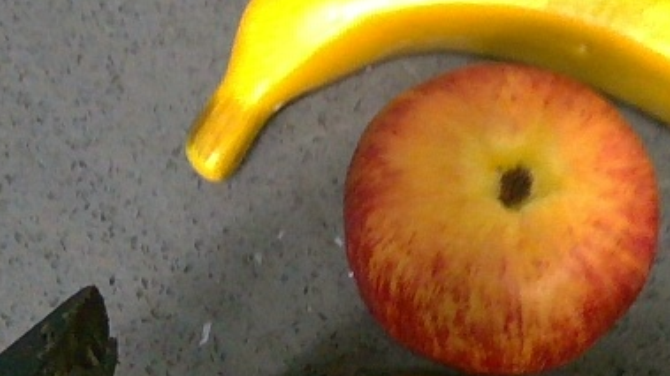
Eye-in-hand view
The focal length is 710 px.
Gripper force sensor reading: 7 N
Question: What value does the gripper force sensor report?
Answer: The gripper force sensor reports 7 N.

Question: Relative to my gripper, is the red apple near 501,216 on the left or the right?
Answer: right

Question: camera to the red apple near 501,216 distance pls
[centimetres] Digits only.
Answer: 13.7

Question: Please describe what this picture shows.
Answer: The picture shows a red and yellow apple beside a yellow banana on a grey speckled surface, with a dark object partly visible at the lower left.

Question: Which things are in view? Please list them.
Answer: An apple, a banana, a dark pointed object at the edge and a grey speckled surface are in view.

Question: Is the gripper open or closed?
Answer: That cannot be determined, because too little of the gripper can be seen in the photo.

